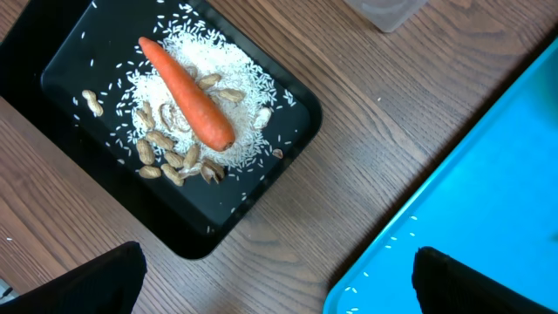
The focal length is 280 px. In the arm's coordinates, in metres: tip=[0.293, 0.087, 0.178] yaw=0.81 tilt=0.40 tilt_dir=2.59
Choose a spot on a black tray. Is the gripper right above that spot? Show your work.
Black tray: at (47, 72)
Where the gripper would land: (295, 181)
Offset right in the image: about -0.256 m
Offset up in the image: about 0.107 m
Image right, in the arm's axes = (cos(yaw), sin(yaw)) = (cos(0.81), sin(0.81)) = (0.689, 0.724)
Image up, in the arm's axes = (-sin(yaw), cos(yaw)) = (-0.724, 0.689)
Move = offset right * image right + offset up * image up = -0.256 * (0.689, 0.724) + 0.107 * (-0.724, 0.689) = (-0.254, -0.112) m
New position = tip + move = (0.293, 0.087) + (-0.254, -0.112) = (0.039, -0.025) m
Distance to move = sqrt((-0.254)^2 + (-0.112)^2) = 0.278 m
Lined up (within 0.02 m)? 0.278 >= 0.02, so no
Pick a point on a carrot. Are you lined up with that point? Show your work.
Carrot: at (210, 125)
Where the gripper would land: (295, 181)
Offset right in the image: about -0.070 m
Offset up in the image: about 0.052 m
Image right, in the arm's axes = (cos(yaw), sin(yaw)) = (cos(0.81), sin(0.81)) = (0.689, 0.724)
Image up, in the arm's axes = (-sin(yaw), cos(yaw)) = (-0.724, 0.689)
Move = offset right * image right + offset up * image up = -0.070 * (0.689, 0.724) + 0.052 * (-0.724, 0.689) = (-0.086, -0.015) m
New position = tip + move = (0.293, 0.087) + (-0.086, -0.015) = (0.207, 0.072) m
Distance to move = sqrt((-0.086)^2 + (-0.015)^2) = 0.087 m
Lined up (within 0.02 m)? 0.087 >= 0.02, so no
